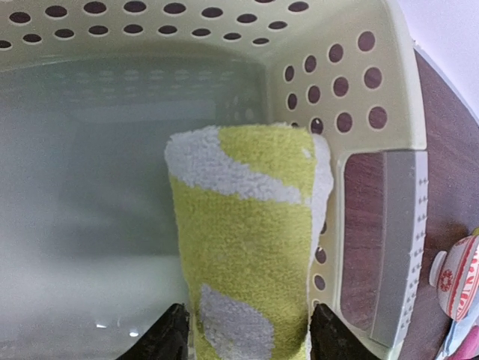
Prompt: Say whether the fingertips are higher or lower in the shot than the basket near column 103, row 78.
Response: lower

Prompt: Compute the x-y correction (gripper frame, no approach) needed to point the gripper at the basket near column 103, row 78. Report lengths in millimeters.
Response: 68 left, then 93 up

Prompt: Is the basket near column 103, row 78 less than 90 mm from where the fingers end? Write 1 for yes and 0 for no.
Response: 0

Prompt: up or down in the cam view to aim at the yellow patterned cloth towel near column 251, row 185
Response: up

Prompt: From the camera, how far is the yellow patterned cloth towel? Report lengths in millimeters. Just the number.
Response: 74

